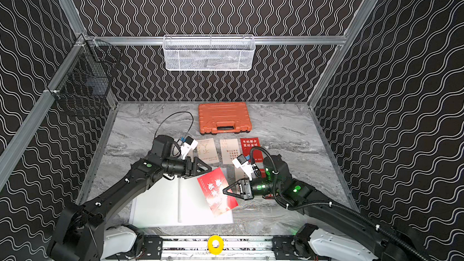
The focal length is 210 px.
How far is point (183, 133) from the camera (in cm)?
109.8
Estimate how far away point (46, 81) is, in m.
0.732
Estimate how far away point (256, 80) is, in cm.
116.3
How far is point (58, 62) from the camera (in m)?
0.796
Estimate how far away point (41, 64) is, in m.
0.713
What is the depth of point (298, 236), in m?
0.676
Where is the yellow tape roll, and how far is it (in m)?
(213, 251), 0.750 m
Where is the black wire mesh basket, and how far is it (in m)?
(83, 88), 0.958 m
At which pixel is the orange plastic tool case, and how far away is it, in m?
(218, 118), 1.104 m
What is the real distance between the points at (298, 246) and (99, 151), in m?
0.964
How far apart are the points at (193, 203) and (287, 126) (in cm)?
64.7
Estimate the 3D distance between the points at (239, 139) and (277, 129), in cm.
22.3
